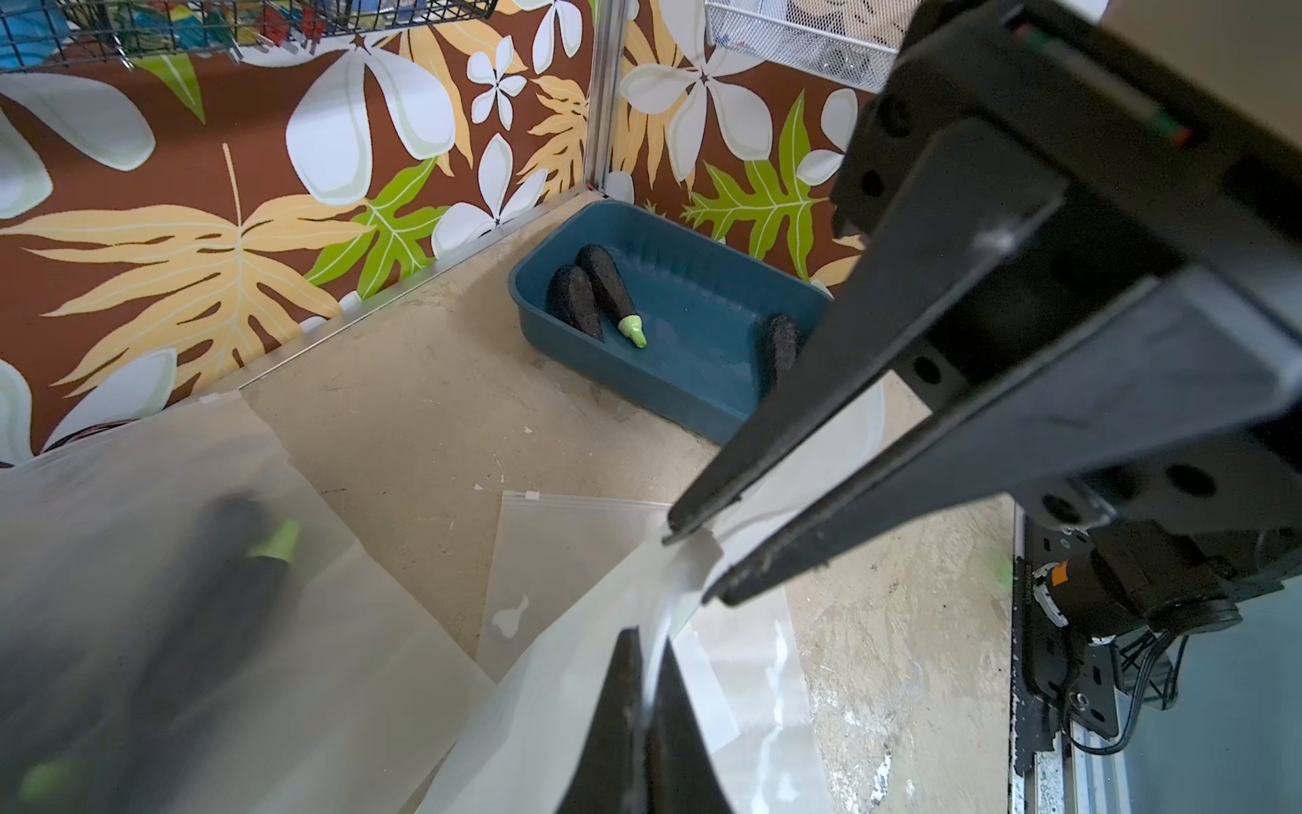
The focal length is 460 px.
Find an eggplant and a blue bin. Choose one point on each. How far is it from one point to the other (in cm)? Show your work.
Eggplant: pixel (594, 258), depth ≈ 56.9 cm
Blue bin: pixel (707, 295), depth ≈ 61.9 cm
Gap across the image ≈ 15.1 cm
Depth gap = 61.9 - 56.9 = 5.0 cm
Distance = √(gap across the image² + depth gap²) = √(15.1² + 5.0²) = 15.9 cm
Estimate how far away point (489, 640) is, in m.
0.335
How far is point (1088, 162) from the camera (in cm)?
6.7
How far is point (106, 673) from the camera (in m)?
0.253
